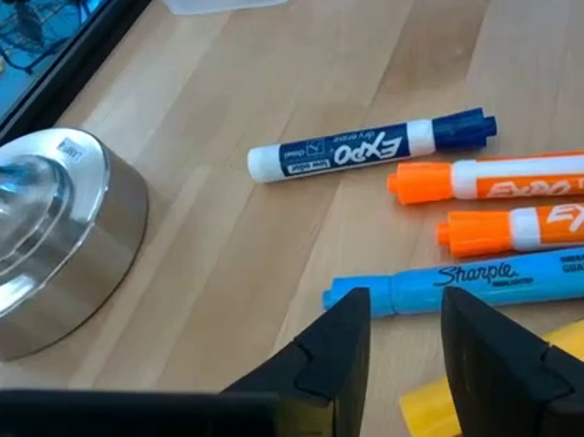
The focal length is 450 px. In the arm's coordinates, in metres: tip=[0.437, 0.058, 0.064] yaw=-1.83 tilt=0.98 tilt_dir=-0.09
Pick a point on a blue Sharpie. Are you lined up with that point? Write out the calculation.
Blue Sharpie: at (506, 278)
Where the gripper would land if lowered straight down: (427, 379)
Error right in the picture ≈ 0.032 m
Error up in the picture ≈ 0.031 m
Picture right, in the arm's axes = (cos(yaw), sin(yaw)) = (cos(-1.83), sin(-1.83)) = (-0.256, -0.967)
Picture up, in the arm's axes = (-sin(yaw), cos(yaw)) = (0.967, -0.256)
Move = error right · picture right + error up · picture up = 0.032 · (-0.256, -0.967) + 0.031 · (0.967, -0.256) = (0.022, -0.039) m
Target = tip + move = (0.437, 0.058) + (0.022, -0.039) = (0.459, 0.019) m
Length of the move = √(0.022² + (-0.039)²) = 0.045 m
Lined up (within 0.02 m)? 0.045 ≥ 0.02, so no
